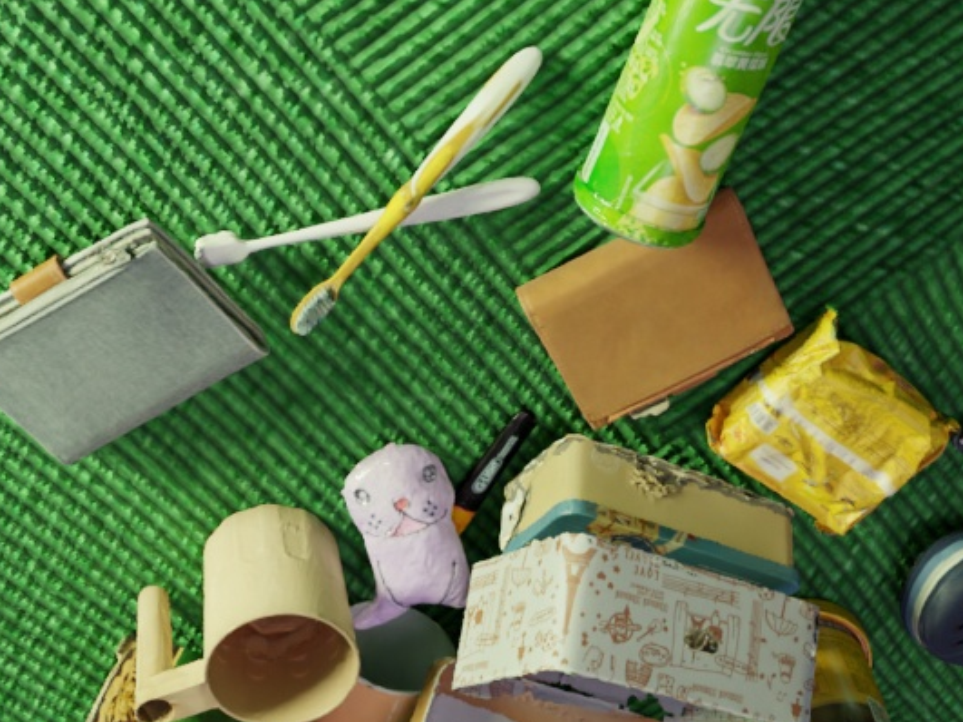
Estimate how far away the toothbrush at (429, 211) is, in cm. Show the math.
Opposite edges: (193, 254), (540, 185)
Real size across the view ≈ 18.3 cm
Size in the image = √((540 − 193)² + (254 − 185)²) = 354 px
Focal length ≈ 1660 px
Depth = focal length × real size / size in the image = 1660 × 18.3 / 354 = 85.8 cm
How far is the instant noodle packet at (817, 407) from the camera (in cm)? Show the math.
Opposite edges: (758, 366), (895, 494)
Real size across the view ≈ 11.2 cm
Size in the image = √((895 − 758)² + (494 − 366)²) = 187 px
Depth = focal length × real size / size in the image = 1660 × 11.2 / 187 = 99.4 cm
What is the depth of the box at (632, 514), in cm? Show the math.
Opposite edges: (505, 486), (793, 531)
Real size across the view ≈ 17.4 cm
Size in the image = √((793 − 505)² + (531 − 486)²) = 291 px
Depth = focal length × real size / size in the image = 1660 × 17.4 / 291 = 99.3 cm
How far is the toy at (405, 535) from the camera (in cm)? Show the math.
Opposite edges: (393, 442), (407, 609)
Real size across the view ≈ 9.7 cm
Size in the image = √((407 − 393)² + (609 − 442)²) = 168 px
Depth = focal length × real size / size in the image = 1660 × 9.7 / 168 = 95.8 cm
